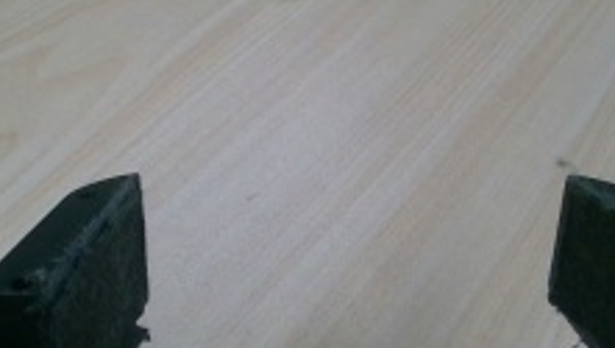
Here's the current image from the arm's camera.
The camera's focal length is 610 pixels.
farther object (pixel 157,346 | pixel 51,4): pixel 51,4
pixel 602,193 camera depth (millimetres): 92
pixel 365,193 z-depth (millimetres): 176
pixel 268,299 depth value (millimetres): 154
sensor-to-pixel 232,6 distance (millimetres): 216
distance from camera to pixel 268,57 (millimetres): 204
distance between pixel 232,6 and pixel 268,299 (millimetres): 112
